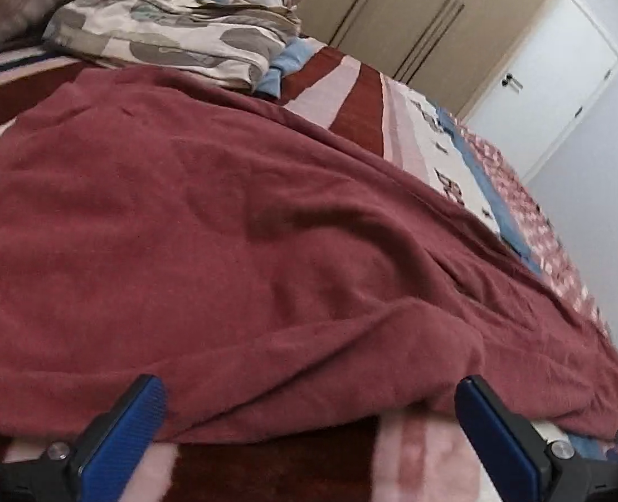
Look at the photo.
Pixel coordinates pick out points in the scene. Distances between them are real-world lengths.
<question>Can you estimate how far point (332,413) is from point (332,308)?</question>
<answer>Roughly 0.048 metres.</answer>
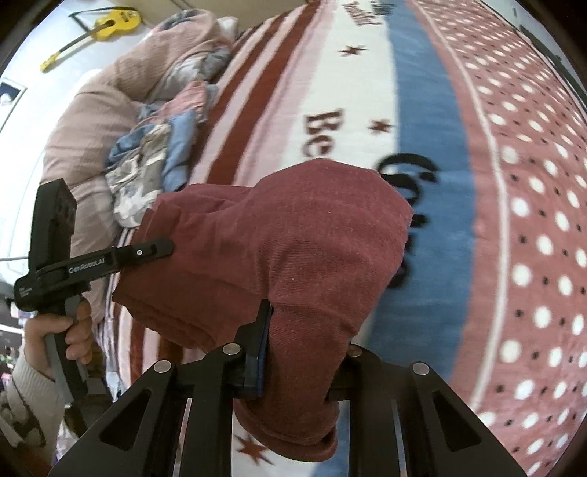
<question>Can you estimate how far point (295,438) is from point (142,270)?</question>
<answer>Roughly 0.188 metres.</answer>
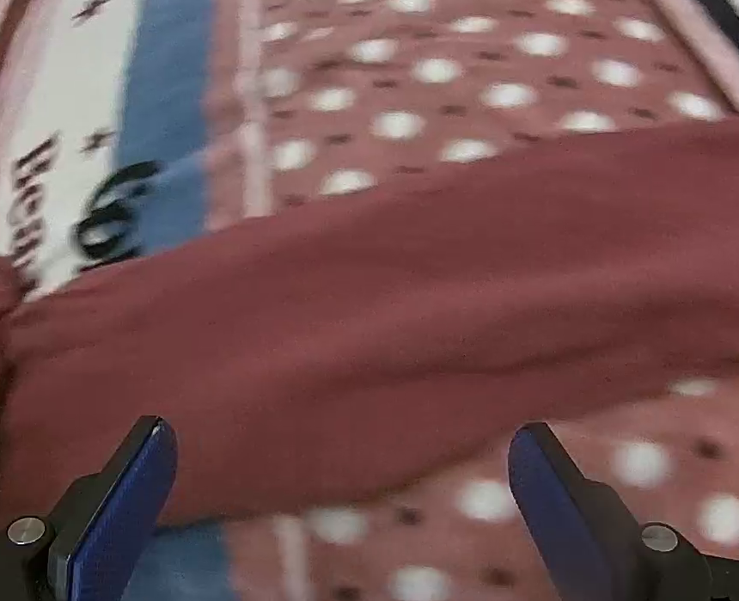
<question>Can you estimate how far point (451,283) is from point (228,31)?</question>
<answer>Roughly 0.264 metres.</answer>
